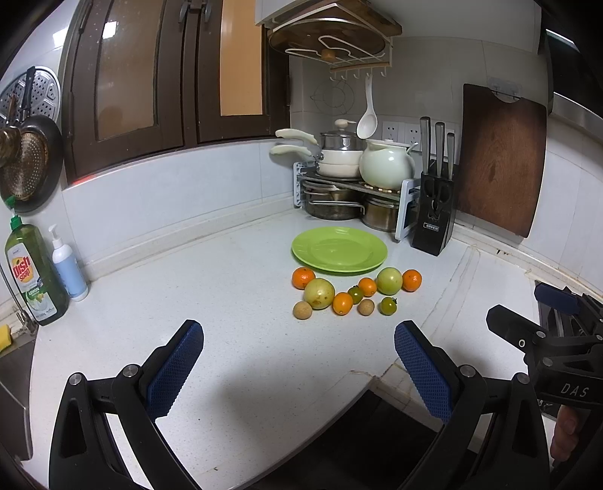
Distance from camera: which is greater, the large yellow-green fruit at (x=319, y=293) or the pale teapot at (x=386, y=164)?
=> The pale teapot is deeper.
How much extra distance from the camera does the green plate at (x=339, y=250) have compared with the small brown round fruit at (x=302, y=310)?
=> Around 19.6 cm, I think.
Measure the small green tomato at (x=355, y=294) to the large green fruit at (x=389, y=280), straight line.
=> I'd say 6.9 cm.
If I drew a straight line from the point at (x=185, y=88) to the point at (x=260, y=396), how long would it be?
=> I'd say 74.7 cm.
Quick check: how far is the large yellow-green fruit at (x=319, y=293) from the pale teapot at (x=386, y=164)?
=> Around 38.2 cm.
